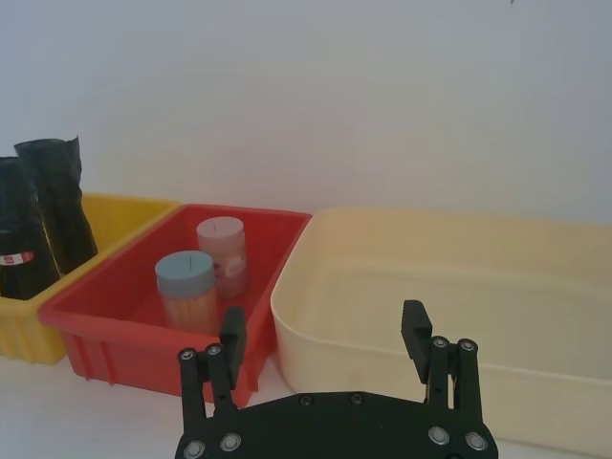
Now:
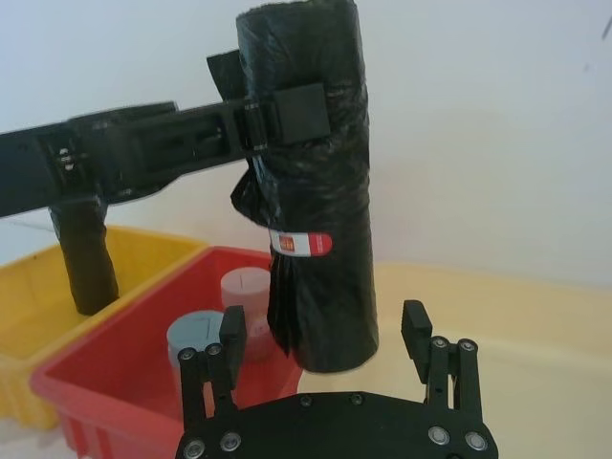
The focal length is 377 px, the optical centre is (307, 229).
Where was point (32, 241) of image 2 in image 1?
hidden
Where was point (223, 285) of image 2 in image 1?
[199, 232]
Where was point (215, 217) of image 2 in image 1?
[185, 178]
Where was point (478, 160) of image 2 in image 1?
[419, 111]
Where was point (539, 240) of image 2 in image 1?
[473, 180]
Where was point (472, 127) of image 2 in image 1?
[412, 82]
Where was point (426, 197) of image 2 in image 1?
[376, 147]
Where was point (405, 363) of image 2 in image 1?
[363, 289]
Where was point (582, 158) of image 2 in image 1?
[503, 105]
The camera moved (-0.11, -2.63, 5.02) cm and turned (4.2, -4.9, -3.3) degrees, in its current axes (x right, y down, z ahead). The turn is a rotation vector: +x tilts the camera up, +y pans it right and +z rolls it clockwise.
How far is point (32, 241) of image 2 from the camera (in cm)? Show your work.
In image 1: hidden, so can't triangulate
Depth ≈ 62.5 cm
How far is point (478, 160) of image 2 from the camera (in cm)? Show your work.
In image 1: (419, 111)
Lens distortion: small
Corrected for the turn = (419, 111) rotated by (-4.2, 4.9, 3.3) degrees = (458, 145)
Disparity in x = 458 − 478 = -20 px
Pixels from centre = 458 − 307 = 151 px
Depth = (focal length × move right − pixels from centre × move ahead) / disparity = (377 × (-0.11) − 151 × 5.02) / (-20) = (-41.47 − 758.02) / (-20) = -799.49 / (-20) = 40.0 cm
